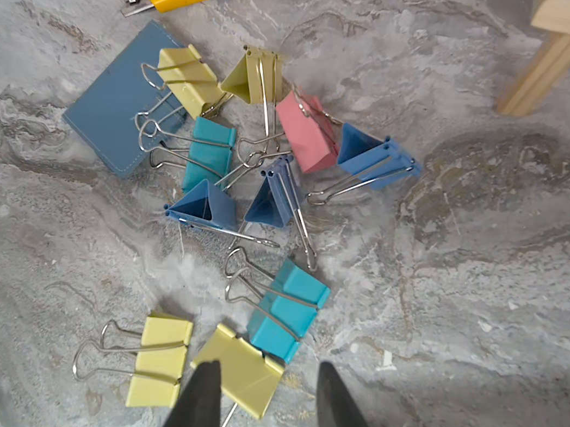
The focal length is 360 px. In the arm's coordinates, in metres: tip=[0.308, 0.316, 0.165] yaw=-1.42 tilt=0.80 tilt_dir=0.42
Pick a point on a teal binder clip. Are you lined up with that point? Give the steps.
Teal binder clip: pixel (291, 302)
Where the gripper would land if lowered vertically: (331, 328)
Offset right in the image ≈ -0.023 m
Offset up in the image ≈ 0.016 m
Image right, in the arm's axes = (cos(yaw), sin(yaw)) = (cos(-1.42), sin(-1.42)) = (0.150, -0.989)
Image up, in the arm's axes = (-sin(yaw), cos(yaw)) = (0.989, 0.150)
Move = offset right · image right + offset up · image up = -0.023 · (0.150, -0.989) + 0.016 · (0.989, 0.150) = (0.012, 0.025) m
Goal = tip + move = (0.308, 0.316) + (0.012, 0.025) = (0.320, 0.341) m
Distance to move = √(0.012² + 0.025²) = 0.028 m
Lined up (within 0.02 m)? 0.028 ≥ 0.02, so no
